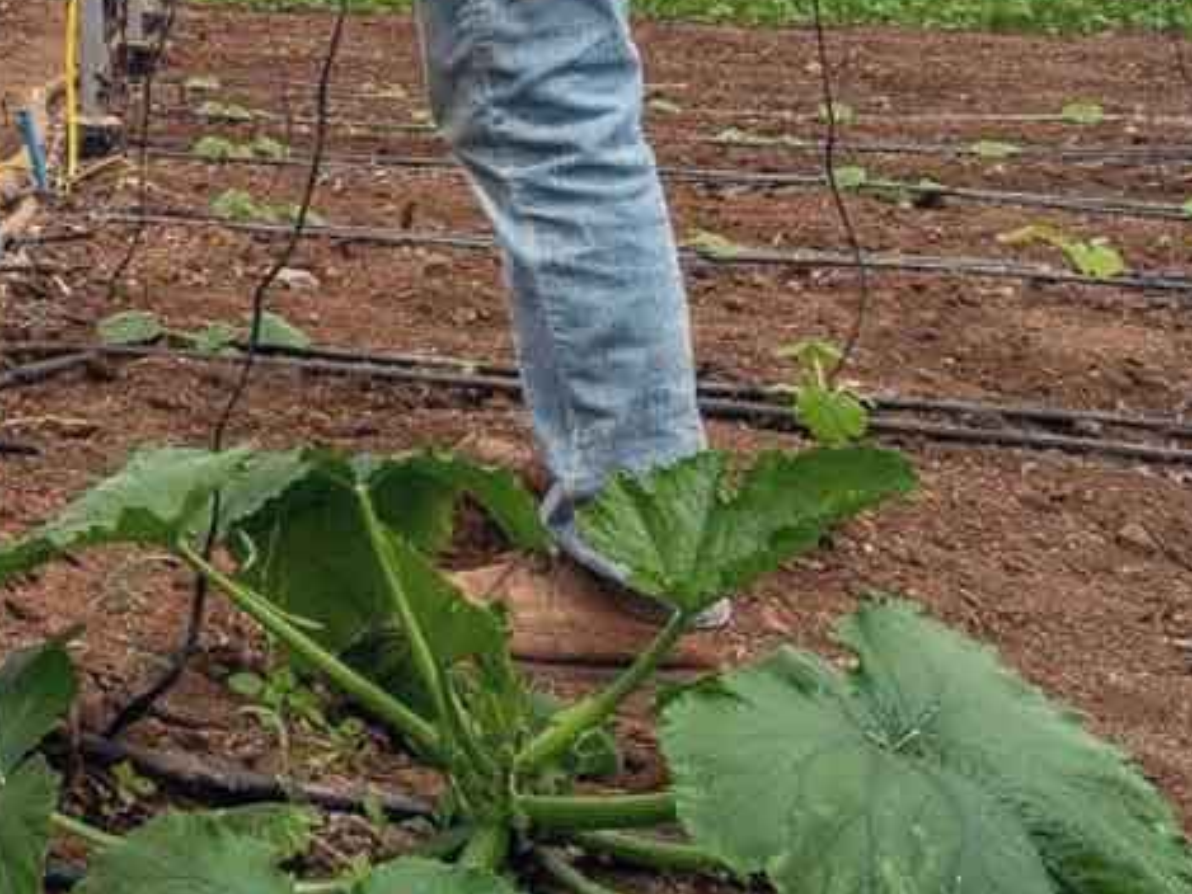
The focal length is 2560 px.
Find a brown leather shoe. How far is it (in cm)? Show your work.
Position in the image: (578, 615)
Edge pixels: (446, 577), (717, 661)
Apparent size = √((717 − 446)² + (661 − 577)²) = 284 px
Actual size ≈ 26.7 cm
Distance = focal length × actual size ÷ apparent size = 2560 × 26.7 ÷ 284 = 240.7 cm
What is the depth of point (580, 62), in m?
2.307
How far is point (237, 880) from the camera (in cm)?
180.6
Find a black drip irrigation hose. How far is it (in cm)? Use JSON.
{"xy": [1071, 440], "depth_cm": 328.6}
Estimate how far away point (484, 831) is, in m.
1.985
